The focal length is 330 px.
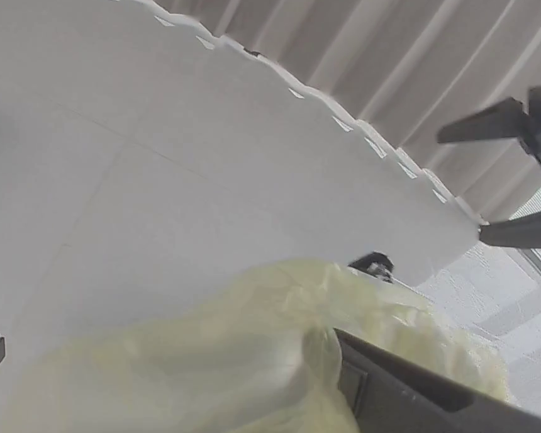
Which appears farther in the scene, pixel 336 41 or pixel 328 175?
pixel 336 41

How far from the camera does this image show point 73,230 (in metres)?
0.321

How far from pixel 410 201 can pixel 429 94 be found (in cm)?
39.9

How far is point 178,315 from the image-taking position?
0.352m

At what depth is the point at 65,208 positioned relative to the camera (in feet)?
1.078

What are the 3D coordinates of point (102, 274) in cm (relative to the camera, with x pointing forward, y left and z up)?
(31.7, 17.4, -6.7)

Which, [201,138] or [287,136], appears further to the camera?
[287,136]

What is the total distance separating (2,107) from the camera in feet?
1.116

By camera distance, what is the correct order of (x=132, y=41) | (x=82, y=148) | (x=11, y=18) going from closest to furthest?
1. (x=82, y=148)
2. (x=11, y=18)
3. (x=132, y=41)

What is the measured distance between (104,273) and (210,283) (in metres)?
0.135

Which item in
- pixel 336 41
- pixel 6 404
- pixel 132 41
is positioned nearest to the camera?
pixel 6 404

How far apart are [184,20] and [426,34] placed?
2.696 ft

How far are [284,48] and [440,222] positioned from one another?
32.45 inches

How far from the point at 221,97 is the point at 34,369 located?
684mm

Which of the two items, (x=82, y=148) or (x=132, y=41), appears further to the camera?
(x=132, y=41)

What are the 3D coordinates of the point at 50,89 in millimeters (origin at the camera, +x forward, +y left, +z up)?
(423, 349, 210)

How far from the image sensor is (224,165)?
0.579m

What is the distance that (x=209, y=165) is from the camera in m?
0.552

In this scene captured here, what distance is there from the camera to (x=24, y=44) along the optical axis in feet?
1.462

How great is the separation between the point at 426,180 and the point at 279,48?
0.809 meters

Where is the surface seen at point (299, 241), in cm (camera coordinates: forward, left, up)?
(58.3, -5.0, -4.3)

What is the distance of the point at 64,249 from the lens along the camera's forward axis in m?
0.301

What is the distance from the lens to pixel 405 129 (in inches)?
49.18
